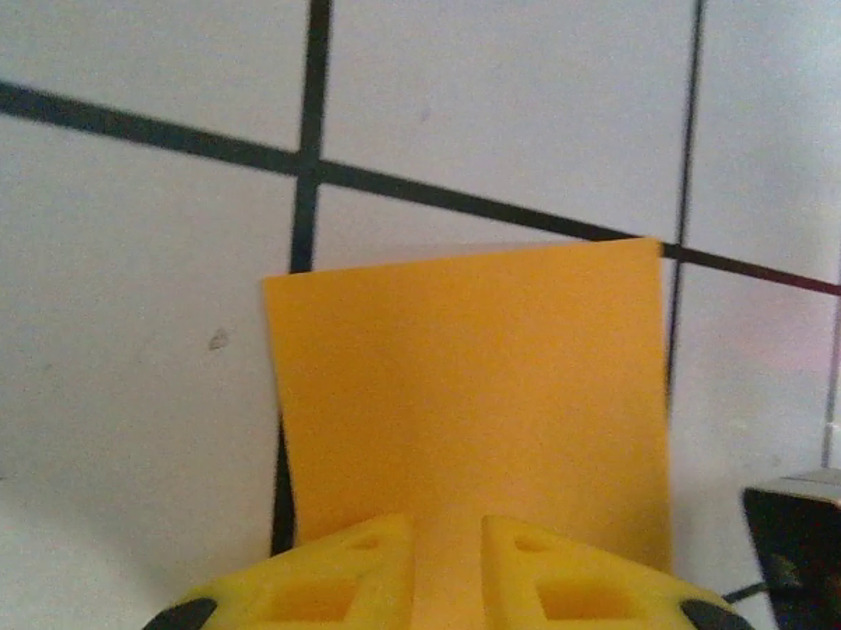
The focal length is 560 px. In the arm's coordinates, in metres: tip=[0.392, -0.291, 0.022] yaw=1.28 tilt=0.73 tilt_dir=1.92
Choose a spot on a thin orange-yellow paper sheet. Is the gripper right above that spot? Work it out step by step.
Thin orange-yellow paper sheet: pixel (463, 388)
Spot straight below the gripper: (413, 522)
Gap right in the image ≈ 0.012 m
Gap up in the image ≈ 0.023 m
Image right, in the arm's axes = (cos(yaw), sin(yaw)) = (cos(1.28), sin(1.28)) = (0.287, 0.958)
Image up, in the arm's axes = (-sin(yaw), cos(yaw)) = (-0.958, 0.287)
Move = gap right · image right + gap up · image up = 0.012 · (0.287, 0.958) + 0.023 · (-0.958, 0.287) = (-0.019, 0.018) m
Target = tip + move = (0.392, -0.291) + (-0.019, 0.018) = (0.373, -0.273) m
Distance to move = √((-0.019)² + 0.018²) = 0.026 m
Lined up (within 0.02 m)? 0.026 ≥ 0.02, so no
